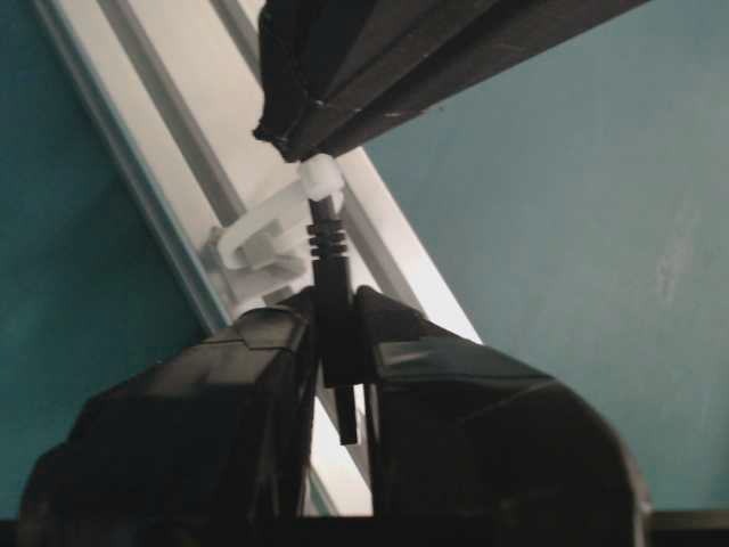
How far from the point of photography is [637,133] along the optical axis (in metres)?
0.267

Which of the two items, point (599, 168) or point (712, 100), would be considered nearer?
point (599, 168)

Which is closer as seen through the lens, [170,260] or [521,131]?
[170,260]

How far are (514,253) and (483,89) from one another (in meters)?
0.061

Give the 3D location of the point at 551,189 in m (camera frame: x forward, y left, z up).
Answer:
(0.248, -0.069, 0.027)

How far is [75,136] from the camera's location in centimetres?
20.9

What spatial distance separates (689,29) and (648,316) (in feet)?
0.430

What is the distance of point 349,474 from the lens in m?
0.174

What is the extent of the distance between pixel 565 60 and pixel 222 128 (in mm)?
143

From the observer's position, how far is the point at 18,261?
0.193 metres

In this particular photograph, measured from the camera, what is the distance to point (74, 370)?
7.38 inches

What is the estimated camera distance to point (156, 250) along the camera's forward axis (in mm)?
205

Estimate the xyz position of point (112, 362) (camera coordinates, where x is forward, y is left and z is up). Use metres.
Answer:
(0.191, 0.063, -0.025)

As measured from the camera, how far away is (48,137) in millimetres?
207

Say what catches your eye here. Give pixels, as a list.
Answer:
- USB cable [333, 300]

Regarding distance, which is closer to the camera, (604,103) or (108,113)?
(108,113)

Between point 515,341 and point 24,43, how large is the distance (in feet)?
0.568

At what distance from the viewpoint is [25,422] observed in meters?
0.180
